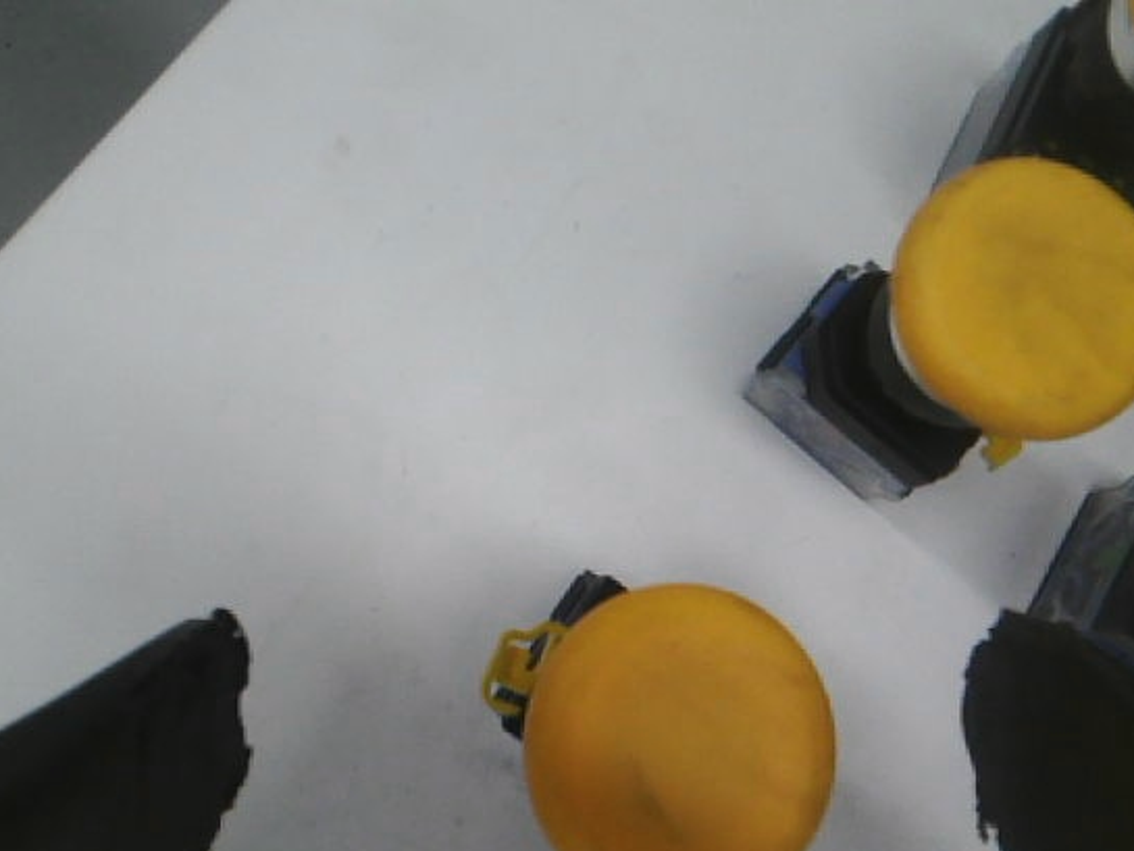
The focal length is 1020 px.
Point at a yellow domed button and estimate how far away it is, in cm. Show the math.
Position in the image: (679, 737)
Opposite edges: (525, 750), (835, 750)
Apparent size = 835 − 525 = 310 px
Actual size ≈ 3.8 cm
Depth = focal length × actual size / apparent size = 1020 × 3.8 / 310 = 12.5 cm
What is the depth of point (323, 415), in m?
0.194
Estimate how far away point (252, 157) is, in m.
0.199
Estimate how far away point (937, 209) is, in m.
0.138
